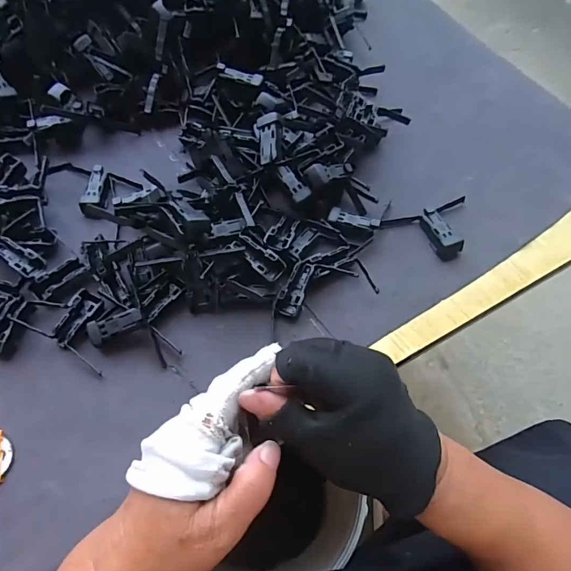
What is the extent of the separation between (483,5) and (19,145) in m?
1.600

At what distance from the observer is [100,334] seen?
304 mm

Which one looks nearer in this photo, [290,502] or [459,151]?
[459,151]

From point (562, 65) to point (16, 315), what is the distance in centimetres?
161.6

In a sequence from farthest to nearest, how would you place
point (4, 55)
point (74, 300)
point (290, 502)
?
1. point (290, 502)
2. point (4, 55)
3. point (74, 300)

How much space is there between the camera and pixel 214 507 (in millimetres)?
193

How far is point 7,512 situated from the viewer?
252 mm

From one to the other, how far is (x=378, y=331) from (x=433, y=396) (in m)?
0.599

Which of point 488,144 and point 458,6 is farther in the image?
point 458,6

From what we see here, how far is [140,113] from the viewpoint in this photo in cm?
43.4

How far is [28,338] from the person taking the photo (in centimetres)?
31.8

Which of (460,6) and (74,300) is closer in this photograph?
(74,300)

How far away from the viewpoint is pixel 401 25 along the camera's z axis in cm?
53.4

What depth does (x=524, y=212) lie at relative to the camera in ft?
1.292

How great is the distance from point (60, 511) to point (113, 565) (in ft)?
0.311

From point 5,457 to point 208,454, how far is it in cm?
18.3

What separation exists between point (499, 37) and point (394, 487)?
5.368ft

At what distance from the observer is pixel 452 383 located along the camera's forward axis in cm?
84.9

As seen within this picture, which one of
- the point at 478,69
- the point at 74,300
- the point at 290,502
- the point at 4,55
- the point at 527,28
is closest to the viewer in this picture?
the point at 74,300

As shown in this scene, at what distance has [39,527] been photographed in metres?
0.248

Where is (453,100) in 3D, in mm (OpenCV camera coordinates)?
(178, -192, 467)

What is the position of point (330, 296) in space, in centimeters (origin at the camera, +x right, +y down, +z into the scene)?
(3.8, 1.3, 35.3)

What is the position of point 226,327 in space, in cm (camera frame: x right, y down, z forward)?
(-5.0, 3.7, 33.1)
